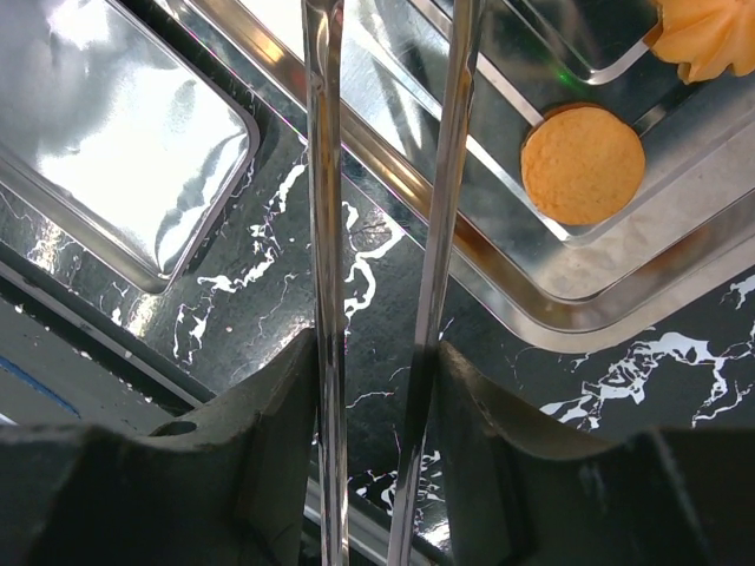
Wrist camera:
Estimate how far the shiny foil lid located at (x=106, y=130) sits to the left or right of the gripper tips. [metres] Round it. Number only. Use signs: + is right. -0.13
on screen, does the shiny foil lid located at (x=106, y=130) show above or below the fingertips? above
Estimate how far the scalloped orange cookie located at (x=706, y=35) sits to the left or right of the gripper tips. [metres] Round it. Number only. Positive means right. 0.10
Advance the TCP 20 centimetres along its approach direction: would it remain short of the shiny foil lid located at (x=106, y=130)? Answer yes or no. no
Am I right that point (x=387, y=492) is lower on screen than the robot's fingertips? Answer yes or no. yes
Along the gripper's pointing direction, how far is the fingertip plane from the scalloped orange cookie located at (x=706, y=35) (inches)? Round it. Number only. 3
